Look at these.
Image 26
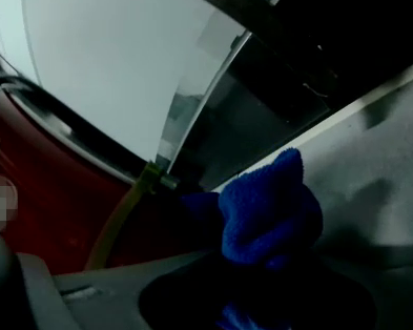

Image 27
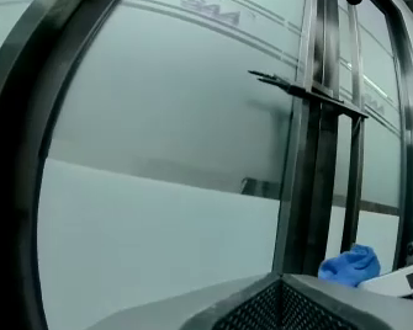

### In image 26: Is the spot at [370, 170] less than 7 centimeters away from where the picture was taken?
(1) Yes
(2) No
2

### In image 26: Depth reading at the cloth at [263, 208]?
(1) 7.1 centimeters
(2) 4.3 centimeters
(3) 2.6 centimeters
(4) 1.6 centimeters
1

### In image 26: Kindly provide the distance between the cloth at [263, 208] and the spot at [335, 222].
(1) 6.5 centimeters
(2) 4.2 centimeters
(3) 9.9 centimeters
3

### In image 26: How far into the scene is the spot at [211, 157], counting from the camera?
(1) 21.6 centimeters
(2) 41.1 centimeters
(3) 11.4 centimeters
2

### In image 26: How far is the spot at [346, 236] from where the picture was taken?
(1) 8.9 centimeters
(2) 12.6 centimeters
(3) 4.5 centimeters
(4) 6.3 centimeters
1

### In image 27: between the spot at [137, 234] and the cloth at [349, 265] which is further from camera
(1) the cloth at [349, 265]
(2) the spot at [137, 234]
2

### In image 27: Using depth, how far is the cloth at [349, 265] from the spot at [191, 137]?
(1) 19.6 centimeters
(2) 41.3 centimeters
2

